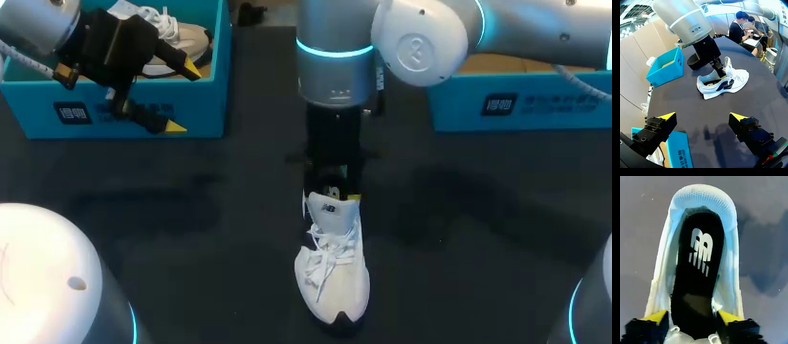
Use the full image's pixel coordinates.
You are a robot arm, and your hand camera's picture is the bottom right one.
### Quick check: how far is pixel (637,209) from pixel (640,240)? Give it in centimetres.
5.7

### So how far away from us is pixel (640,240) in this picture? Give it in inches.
6.9

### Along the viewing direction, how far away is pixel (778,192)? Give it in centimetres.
17.2

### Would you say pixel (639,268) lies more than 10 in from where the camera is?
No.

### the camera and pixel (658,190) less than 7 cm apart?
No.

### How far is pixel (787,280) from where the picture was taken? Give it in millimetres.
208

